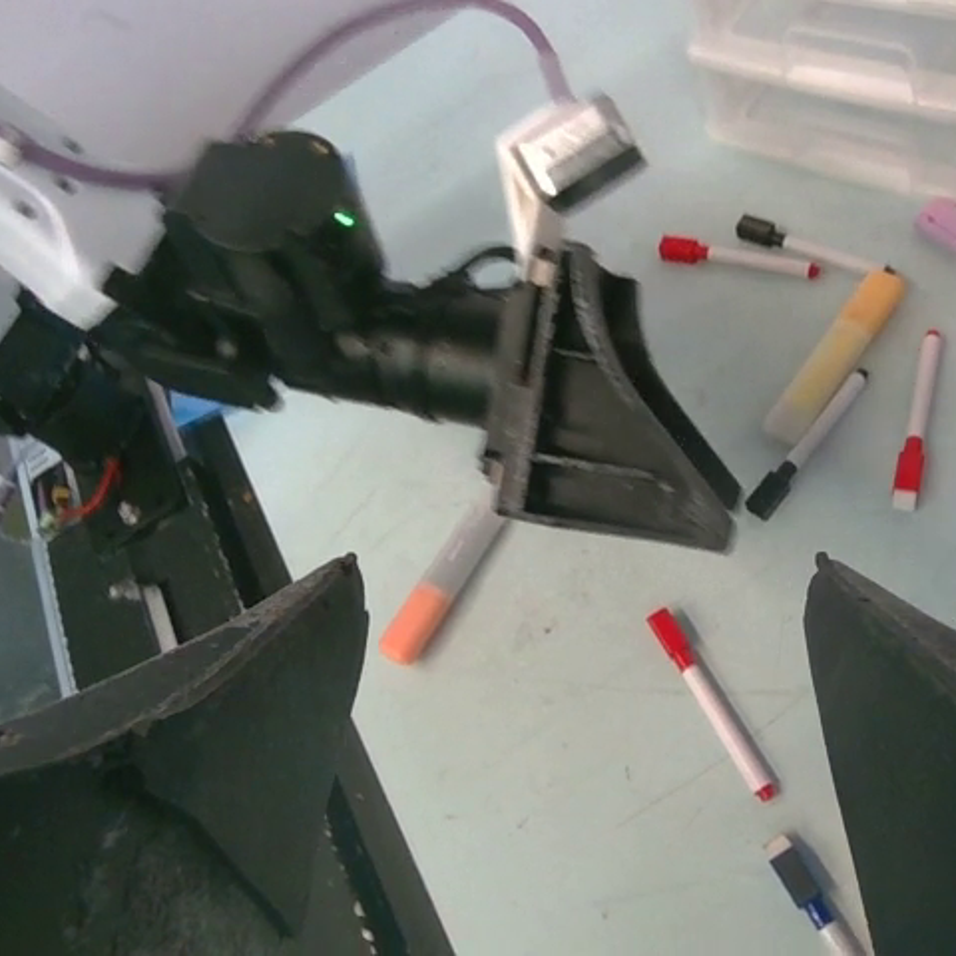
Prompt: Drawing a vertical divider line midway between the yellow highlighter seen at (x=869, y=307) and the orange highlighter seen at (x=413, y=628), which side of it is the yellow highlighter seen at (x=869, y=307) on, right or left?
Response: right

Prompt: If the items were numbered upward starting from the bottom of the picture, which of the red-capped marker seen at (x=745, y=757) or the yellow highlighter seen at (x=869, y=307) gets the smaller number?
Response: the red-capped marker

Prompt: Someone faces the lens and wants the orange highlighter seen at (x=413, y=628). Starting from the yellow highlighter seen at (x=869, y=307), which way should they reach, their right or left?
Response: right

